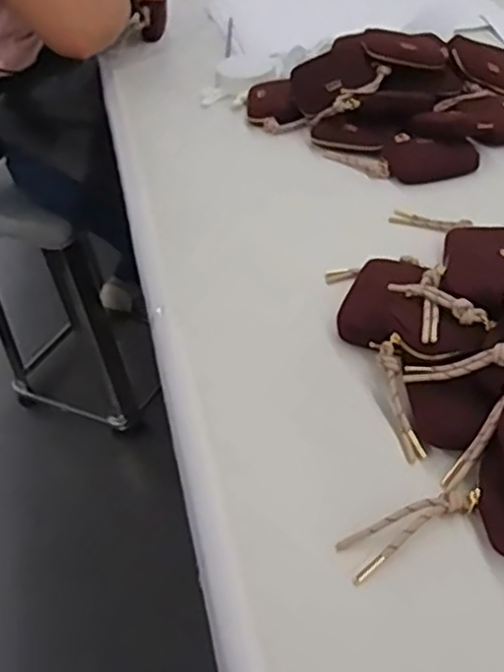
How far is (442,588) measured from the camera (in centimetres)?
45.6

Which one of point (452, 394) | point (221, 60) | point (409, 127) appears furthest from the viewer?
point (221, 60)

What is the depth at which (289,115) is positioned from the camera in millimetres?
899

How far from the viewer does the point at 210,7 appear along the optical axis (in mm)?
1265

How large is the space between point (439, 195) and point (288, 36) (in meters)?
0.50

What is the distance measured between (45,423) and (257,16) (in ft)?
3.40

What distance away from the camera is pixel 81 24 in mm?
967

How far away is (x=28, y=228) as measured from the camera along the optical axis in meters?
1.24

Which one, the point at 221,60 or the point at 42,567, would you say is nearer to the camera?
the point at 221,60

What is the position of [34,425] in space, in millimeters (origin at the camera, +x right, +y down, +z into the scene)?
(-503, 208, 1648)

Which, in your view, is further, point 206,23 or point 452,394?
point 206,23

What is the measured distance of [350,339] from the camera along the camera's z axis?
0.60 meters

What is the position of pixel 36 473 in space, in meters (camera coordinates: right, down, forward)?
(-0.489, 0.315, 1.624)

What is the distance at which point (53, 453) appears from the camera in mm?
1636

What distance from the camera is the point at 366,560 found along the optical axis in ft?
1.49

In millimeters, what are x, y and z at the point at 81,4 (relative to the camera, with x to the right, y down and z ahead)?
(-241, -473, 959)

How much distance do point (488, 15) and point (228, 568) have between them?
3.552 feet

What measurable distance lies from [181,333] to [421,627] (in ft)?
1.12

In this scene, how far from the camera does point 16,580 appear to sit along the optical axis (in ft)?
5.08

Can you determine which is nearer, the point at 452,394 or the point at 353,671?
the point at 353,671

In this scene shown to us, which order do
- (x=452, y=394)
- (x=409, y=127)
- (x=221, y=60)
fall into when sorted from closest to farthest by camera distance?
(x=452, y=394), (x=409, y=127), (x=221, y=60)

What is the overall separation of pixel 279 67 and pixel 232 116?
0.418 feet

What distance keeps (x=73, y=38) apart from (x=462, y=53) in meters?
0.55
